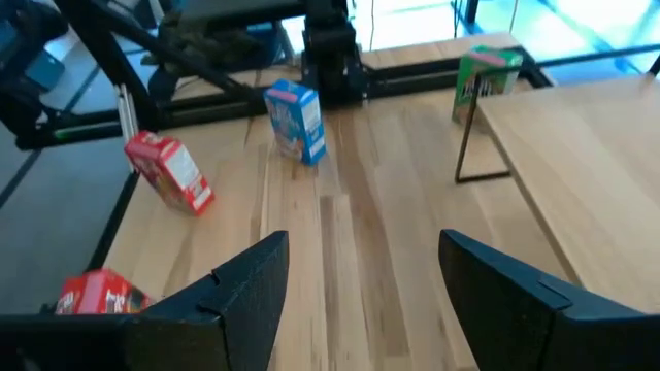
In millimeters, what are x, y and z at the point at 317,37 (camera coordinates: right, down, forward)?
(-30, -239, 536)

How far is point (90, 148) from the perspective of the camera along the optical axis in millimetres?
665

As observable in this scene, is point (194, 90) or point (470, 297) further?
point (194, 90)

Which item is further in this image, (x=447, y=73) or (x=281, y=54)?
(x=281, y=54)

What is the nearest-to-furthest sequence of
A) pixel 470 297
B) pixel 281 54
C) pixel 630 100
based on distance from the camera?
pixel 470 297
pixel 630 100
pixel 281 54

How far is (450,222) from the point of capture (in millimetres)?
452

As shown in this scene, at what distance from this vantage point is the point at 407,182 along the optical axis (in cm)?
50.5

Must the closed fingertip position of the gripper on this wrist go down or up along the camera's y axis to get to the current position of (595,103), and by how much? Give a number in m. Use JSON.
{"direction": "up", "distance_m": 0.106}

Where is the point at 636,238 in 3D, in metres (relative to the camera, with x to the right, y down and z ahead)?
(0.230, 0.041, 0.254)

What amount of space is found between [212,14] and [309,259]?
75.0 cm

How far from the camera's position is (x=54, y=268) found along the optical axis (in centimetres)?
51.7

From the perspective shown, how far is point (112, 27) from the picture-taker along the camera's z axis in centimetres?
51.0

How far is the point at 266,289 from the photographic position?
0.269ft

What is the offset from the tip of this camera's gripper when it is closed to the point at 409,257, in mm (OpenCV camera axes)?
(84, 72, 317)

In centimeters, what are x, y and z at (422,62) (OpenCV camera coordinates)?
(18.4, -26.4, 71.1)

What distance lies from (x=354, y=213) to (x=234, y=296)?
419 mm

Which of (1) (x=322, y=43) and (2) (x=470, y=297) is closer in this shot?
(2) (x=470, y=297)

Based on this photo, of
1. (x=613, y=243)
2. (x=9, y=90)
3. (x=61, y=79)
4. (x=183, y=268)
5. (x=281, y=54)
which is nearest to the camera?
(x=613, y=243)

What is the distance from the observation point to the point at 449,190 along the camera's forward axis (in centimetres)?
48.7

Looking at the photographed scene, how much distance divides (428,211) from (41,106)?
0.768m

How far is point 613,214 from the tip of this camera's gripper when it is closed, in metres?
0.267

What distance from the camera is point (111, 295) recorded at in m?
0.322

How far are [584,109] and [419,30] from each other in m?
2.311

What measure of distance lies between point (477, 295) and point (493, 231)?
1.294 feet

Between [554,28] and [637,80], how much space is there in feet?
8.593

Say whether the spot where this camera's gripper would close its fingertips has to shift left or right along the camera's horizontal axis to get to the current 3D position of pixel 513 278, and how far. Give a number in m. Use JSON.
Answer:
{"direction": "right", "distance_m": 0.027}

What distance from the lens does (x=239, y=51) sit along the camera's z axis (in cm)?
138.6
